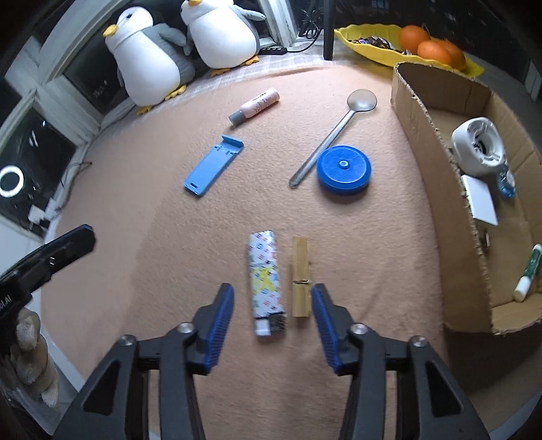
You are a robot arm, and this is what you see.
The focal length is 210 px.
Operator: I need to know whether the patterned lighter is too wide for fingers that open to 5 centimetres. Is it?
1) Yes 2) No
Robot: 2
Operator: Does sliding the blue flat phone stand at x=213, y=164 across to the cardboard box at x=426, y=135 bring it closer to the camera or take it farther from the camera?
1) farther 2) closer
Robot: 2
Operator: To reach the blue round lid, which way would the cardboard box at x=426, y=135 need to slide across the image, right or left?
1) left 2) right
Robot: 1
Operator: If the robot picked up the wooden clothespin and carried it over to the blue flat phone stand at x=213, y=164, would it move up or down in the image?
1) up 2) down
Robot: 1
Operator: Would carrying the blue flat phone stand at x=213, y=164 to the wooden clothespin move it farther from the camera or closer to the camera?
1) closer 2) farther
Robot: 1
